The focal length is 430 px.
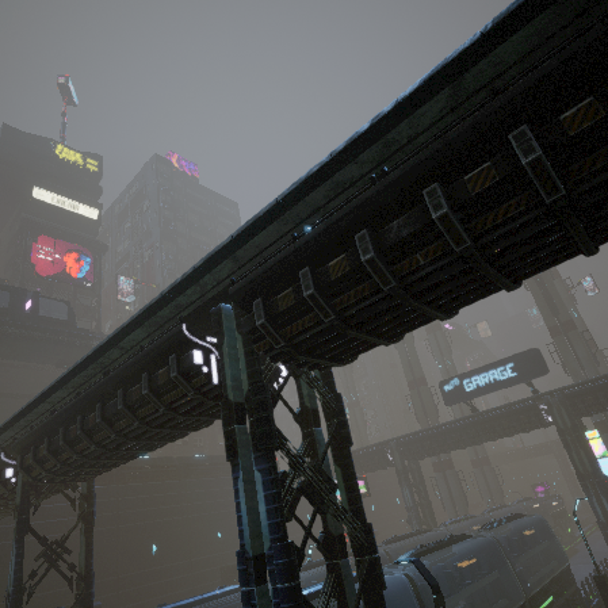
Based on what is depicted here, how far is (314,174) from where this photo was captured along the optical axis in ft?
24.0

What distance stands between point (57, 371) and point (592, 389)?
47.4 metres

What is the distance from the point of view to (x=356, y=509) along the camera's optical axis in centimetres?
978

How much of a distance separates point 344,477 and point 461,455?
78.0m

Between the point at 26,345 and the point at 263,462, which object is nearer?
the point at 263,462

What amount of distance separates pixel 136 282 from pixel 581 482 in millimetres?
49653

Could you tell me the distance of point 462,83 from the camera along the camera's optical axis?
631 cm

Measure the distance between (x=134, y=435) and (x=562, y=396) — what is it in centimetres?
3012

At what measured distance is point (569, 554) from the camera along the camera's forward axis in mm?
46970

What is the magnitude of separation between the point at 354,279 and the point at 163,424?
7.83 meters

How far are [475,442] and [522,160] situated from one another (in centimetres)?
3343

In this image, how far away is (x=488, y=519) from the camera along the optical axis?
36496mm

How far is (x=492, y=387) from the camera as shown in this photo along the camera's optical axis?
105 feet

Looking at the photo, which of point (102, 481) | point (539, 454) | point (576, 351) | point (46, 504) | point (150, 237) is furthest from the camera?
point (539, 454)

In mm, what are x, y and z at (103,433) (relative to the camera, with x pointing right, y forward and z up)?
(-6113, 12933, -3964)

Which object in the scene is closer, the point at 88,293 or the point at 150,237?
the point at 88,293

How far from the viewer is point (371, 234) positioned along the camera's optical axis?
24.6ft

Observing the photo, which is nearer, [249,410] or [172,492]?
[249,410]

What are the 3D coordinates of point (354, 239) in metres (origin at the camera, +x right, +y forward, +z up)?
(0.89, 7.85, 1.16)

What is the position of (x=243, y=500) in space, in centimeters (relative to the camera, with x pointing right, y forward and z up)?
(-123, 857, -394)

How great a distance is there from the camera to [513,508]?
42742 millimetres

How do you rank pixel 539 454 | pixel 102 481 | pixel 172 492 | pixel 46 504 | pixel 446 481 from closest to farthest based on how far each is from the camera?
pixel 46 504 → pixel 102 481 → pixel 172 492 → pixel 446 481 → pixel 539 454

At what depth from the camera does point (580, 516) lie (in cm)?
7051
